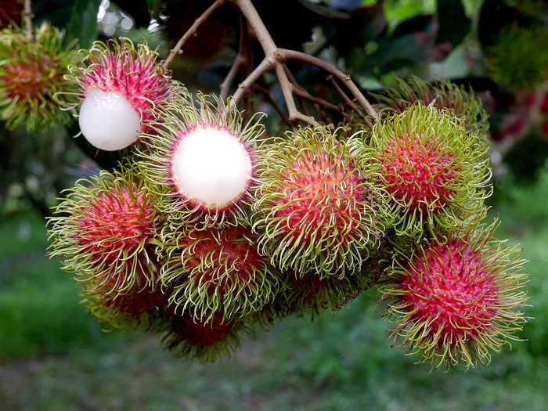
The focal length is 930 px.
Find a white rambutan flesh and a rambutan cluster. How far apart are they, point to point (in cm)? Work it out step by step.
White rambutan flesh: pixel (211, 167), depth ~ 37.2 cm
Rambutan cluster: pixel (280, 216), depth ~ 37.6 cm
Difference in the image plane ~ 3.4 cm
Depth difference = 37.6 - 37.2 = 0.4 cm
Total distance = sqrt(difference in the image plane**2 + depth difference**2) = sqrt(3.4**2 + 0.4**2) = 3.4 cm
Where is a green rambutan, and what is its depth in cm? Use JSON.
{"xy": [315, 205], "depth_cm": 37.5}
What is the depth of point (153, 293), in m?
0.413
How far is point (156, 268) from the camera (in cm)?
39.9
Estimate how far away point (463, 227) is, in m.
0.393
